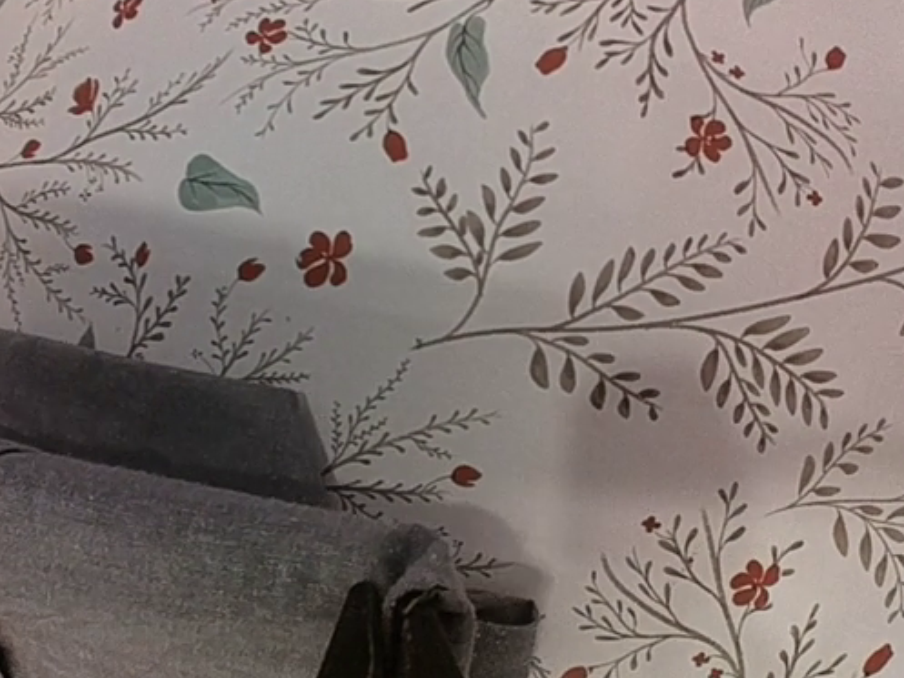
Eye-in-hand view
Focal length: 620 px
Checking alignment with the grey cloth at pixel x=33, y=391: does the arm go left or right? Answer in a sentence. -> Measured against the claw, the grey cloth at pixel x=33, y=391 lies left.
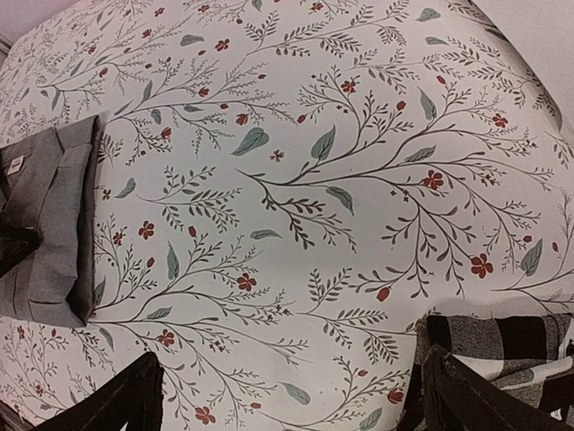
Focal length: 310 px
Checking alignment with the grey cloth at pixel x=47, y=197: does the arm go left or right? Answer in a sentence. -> Measured against the claw, the grey cloth at pixel x=47, y=197 lies left.
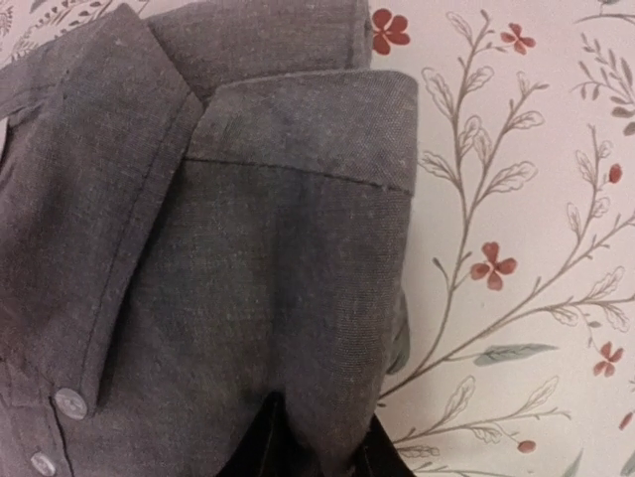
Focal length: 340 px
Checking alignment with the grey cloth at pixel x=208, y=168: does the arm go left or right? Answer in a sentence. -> Measured against the claw, the grey cloth at pixel x=208, y=168 lies left.
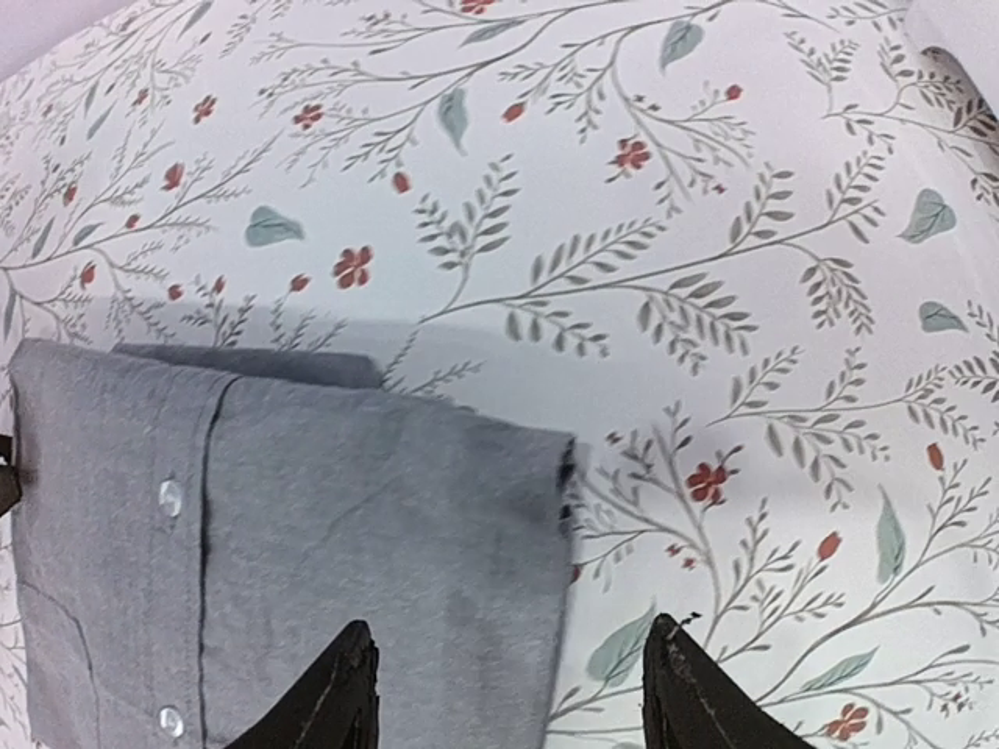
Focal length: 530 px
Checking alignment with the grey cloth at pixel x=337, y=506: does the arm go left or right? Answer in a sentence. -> Measured against the claw, the grey cloth at pixel x=337, y=506 lies left.
